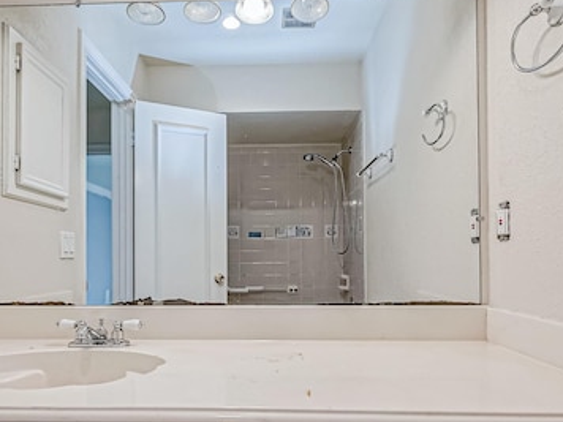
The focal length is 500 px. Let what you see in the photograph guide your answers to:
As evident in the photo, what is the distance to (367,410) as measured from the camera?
853 millimetres

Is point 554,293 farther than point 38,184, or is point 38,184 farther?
point 38,184

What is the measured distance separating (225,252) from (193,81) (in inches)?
21.6

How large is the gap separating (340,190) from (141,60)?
75cm

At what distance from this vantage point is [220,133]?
1.58 m

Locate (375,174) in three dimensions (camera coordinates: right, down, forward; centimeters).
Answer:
(29, -11, 158)

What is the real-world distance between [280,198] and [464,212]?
0.55 metres

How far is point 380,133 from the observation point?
1.59 meters

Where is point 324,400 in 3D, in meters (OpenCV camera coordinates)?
(0.07, 0.34, 0.90)

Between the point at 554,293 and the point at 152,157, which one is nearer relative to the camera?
the point at 554,293

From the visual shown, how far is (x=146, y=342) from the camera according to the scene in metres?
1.43

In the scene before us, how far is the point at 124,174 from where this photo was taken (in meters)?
1.59

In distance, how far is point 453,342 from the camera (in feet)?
4.86

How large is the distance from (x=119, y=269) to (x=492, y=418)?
1.12 metres

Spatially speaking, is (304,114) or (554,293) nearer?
(554,293)

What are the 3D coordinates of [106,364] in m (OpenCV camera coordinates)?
(-0.47, 0.41, 1.30)

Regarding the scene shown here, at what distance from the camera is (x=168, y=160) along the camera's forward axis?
1.59 meters

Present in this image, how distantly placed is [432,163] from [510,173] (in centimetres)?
24

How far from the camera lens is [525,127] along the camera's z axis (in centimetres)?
132

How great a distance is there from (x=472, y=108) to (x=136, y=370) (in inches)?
48.2

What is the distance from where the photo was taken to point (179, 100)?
5.17 ft
